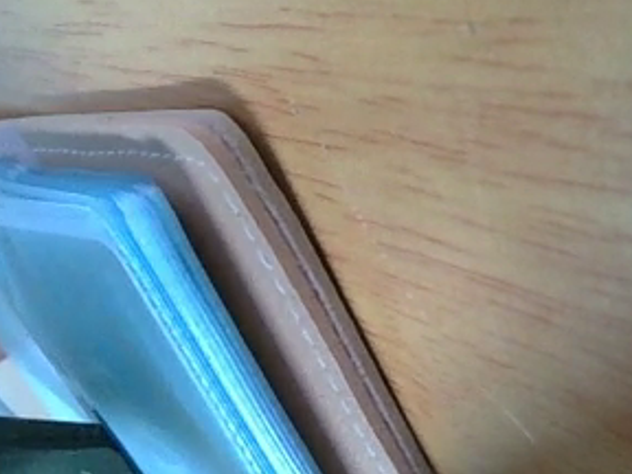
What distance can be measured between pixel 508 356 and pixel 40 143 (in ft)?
0.253

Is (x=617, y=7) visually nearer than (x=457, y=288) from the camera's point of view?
Yes

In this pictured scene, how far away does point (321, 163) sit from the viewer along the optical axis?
0.225 feet

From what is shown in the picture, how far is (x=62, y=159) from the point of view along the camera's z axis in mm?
111

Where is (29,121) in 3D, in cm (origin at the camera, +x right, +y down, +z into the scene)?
(-3.7, -1.5, 12.2)

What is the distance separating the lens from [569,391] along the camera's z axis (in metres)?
0.059

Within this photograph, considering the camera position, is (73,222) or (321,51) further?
(73,222)

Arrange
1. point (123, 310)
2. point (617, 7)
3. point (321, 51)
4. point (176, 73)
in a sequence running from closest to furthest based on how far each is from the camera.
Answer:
point (617, 7), point (321, 51), point (176, 73), point (123, 310)

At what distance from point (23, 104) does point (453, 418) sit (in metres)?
0.079

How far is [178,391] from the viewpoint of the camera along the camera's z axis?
0.343 ft

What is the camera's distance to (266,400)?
3.56 inches

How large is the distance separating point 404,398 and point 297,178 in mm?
24

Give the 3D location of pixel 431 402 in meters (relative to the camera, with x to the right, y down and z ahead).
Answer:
(0.011, 0.015, 0.078)

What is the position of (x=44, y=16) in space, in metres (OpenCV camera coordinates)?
(-0.028, -0.023, 0.098)

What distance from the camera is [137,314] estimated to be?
0.329 feet

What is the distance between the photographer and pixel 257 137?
2.94 inches

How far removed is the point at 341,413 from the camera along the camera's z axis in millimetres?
84

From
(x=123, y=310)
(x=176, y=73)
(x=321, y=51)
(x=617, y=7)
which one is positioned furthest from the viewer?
(x=123, y=310)

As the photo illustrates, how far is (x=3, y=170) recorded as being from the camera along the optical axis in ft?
0.418

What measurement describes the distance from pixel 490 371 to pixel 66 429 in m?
0.108

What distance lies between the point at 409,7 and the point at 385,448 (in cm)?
4.8

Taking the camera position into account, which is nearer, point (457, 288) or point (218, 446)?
point (457, 288)
